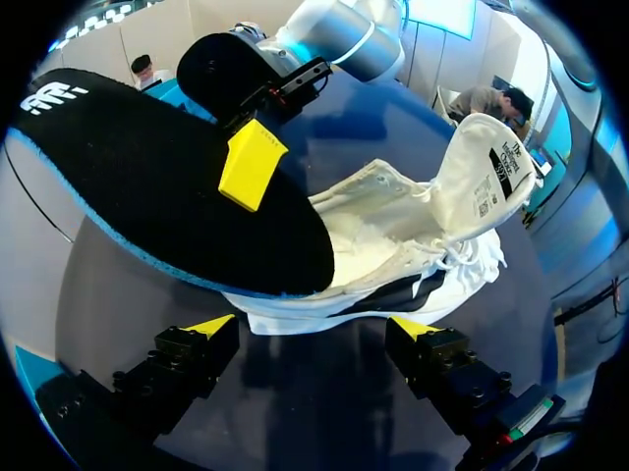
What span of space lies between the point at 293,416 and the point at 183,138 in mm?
215

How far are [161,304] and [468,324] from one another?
0.351m

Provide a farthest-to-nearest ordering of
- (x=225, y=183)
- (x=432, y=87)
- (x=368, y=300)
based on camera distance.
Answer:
(x=432, y=87)
(x=368, y=300)
(x=225, y=183)

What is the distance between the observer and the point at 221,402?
0.454 ft

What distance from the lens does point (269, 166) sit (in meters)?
0.094

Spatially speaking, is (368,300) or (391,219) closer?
(368,300)

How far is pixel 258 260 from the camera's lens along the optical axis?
0.083 meters

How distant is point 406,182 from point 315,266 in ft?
0.263

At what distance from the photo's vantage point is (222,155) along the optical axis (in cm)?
8.4

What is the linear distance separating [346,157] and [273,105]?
0.214 m

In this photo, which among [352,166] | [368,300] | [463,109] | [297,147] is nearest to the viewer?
[368,300]

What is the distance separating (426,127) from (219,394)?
0.607m

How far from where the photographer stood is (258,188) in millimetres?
90

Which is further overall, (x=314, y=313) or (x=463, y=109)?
(x=463, y=109)

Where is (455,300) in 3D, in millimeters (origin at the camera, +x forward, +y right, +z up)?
(154, 132, -56)

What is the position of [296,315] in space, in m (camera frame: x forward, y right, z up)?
(0.140, -0.012, -0.053)

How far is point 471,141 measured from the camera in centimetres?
8.9

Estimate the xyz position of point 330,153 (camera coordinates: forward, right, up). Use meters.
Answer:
(0.315, 0.029, 0.141)

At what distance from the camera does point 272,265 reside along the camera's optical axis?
0.087 meters

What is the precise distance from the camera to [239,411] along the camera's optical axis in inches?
5.32

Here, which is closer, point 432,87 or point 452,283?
point 452,283

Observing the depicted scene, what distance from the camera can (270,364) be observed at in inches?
6.41
